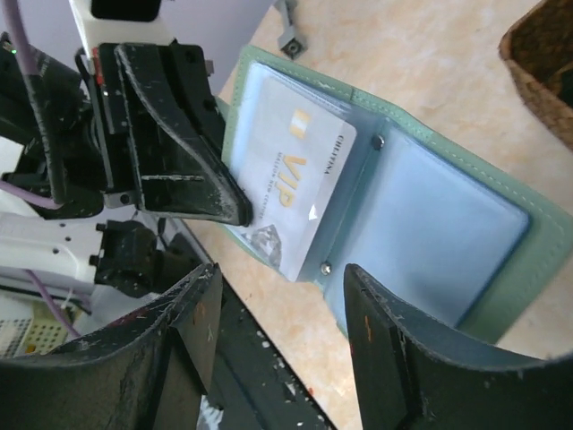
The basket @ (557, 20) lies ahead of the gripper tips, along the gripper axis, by 0.210 meters.
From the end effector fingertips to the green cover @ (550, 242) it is 0.089 meters.
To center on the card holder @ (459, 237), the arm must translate right.
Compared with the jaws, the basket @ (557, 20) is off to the right.
